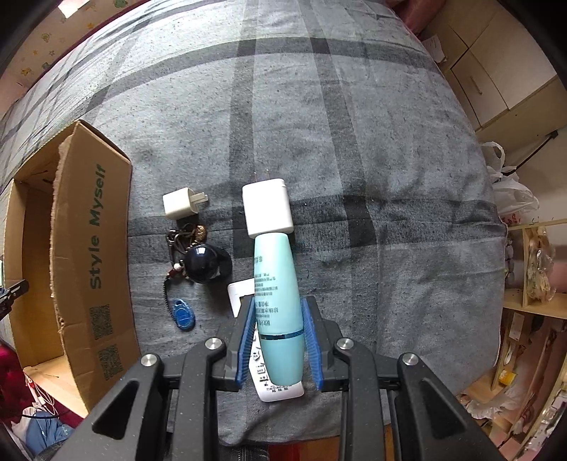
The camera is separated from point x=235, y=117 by 22.7 cm.
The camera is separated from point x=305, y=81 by 22.7 cm.
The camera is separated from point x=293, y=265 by 12.3 cm.
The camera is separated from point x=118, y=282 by 19.2 cm.
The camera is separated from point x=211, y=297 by 21.4 cm.
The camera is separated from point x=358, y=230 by 20.7 cm.
